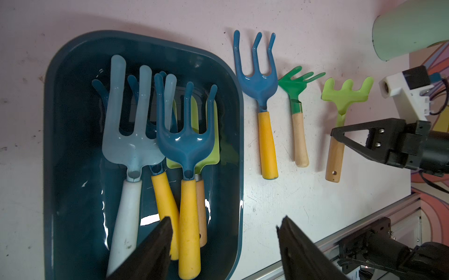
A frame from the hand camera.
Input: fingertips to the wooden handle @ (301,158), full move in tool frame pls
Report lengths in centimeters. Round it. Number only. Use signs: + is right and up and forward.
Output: 13, -6, 16
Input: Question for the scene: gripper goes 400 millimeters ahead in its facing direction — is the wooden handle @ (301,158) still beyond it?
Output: No.
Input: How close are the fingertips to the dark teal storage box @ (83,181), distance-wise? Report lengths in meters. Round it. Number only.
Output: 0.17
